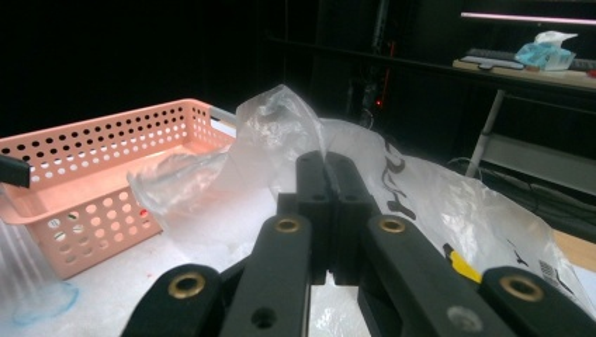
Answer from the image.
Operator: What's the depth to the spot at (132, 79) in millimeters? No need to be exact.
Robot: 1161
Operator: How much farther off is the spot at (304, 79) than the spot at (364, 271) in millimeters? No need to be exact.
Robot: 1421
Operator: distance from camera to the spot at (73, 59) in millimeters? No need to be exact.
Robot: 973
Operator: Can you tell how far the spot at (273, 230) is from the camera in millimeters? No need to be exact.
Robot: 71
Operator: If you measured straight from the spot at (273, 230) to the spot at (73, 59) with a ruler, what would you get in millimeters? No need to be exact.
Robot: 1206
